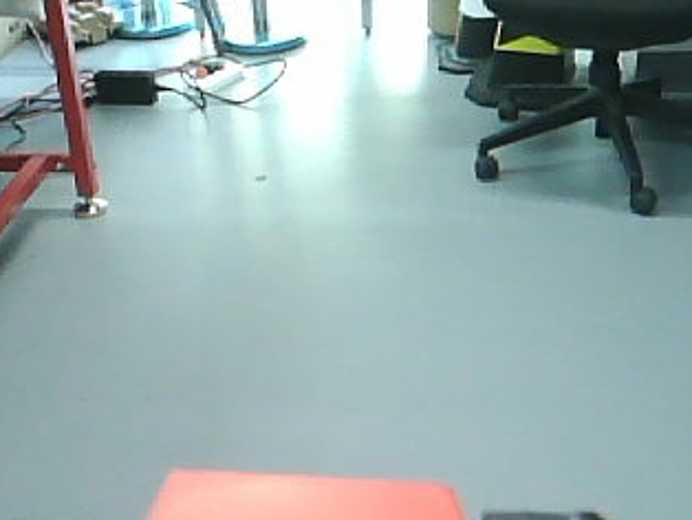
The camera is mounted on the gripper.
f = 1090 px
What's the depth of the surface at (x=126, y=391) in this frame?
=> Roughly 187.1 cm from the viewpoint.
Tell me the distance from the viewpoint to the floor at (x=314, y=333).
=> Looks like 201.3 cm.
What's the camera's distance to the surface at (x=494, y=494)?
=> Its depth is about 160.9 cm.
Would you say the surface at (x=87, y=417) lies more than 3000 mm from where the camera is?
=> no
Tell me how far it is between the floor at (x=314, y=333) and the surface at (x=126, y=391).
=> Approximately 36.5 cm.
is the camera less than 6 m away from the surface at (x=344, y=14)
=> yes
